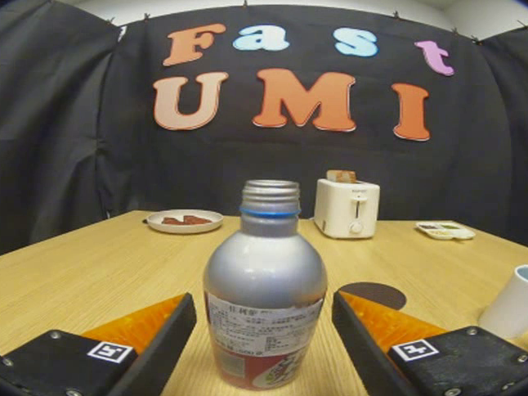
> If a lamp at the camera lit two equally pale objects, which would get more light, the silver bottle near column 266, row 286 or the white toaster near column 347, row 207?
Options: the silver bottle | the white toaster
the silver bottle
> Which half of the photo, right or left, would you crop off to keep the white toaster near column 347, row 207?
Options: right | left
left
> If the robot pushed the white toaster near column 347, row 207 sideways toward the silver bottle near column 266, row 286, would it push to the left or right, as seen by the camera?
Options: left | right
left
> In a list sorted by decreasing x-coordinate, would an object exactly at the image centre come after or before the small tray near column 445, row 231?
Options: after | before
after
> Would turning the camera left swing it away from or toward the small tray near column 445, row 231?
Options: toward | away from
away from
